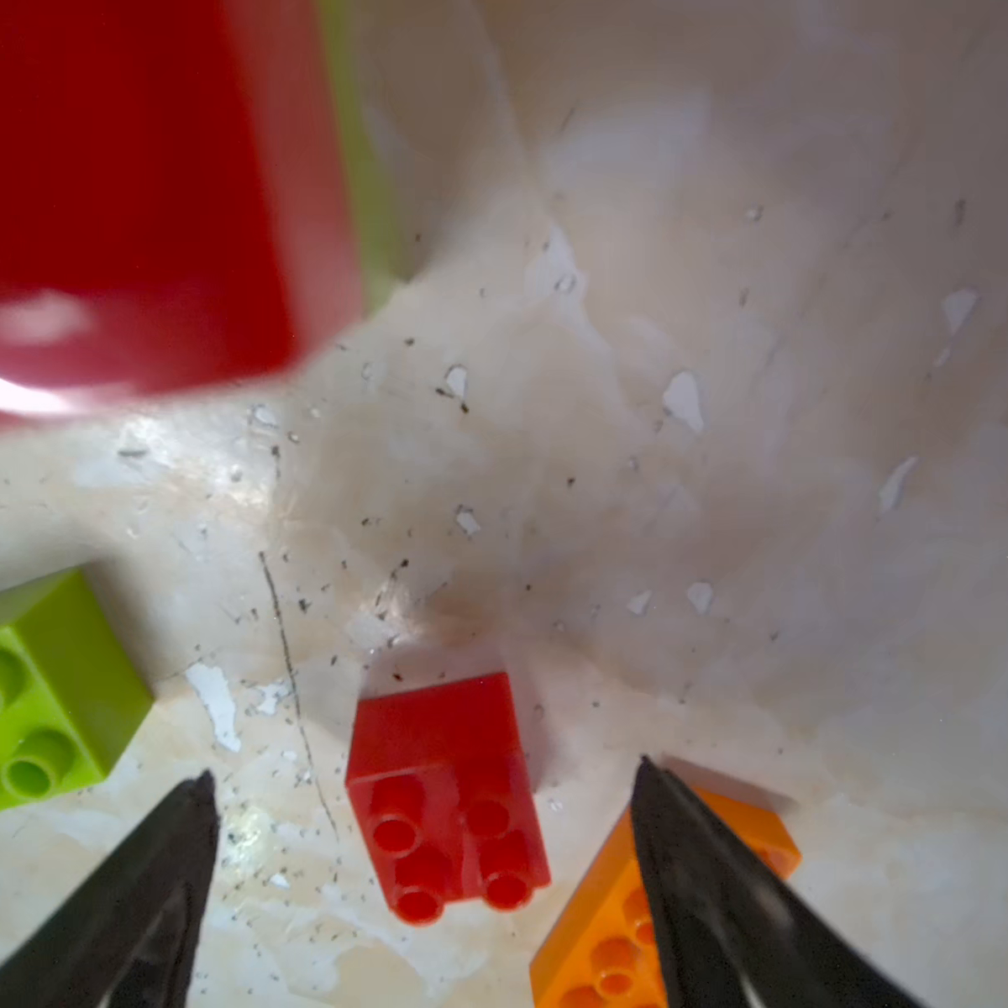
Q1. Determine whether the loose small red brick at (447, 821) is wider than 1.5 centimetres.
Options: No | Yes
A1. Yes

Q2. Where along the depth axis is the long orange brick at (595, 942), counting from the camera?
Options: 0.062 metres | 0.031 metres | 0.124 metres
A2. 0.124 metres

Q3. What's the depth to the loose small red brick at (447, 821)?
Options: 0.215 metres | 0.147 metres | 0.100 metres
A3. 0.100 metres

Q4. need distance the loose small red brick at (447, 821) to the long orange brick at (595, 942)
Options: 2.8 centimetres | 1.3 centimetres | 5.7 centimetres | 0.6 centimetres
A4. 5.7 centimetres

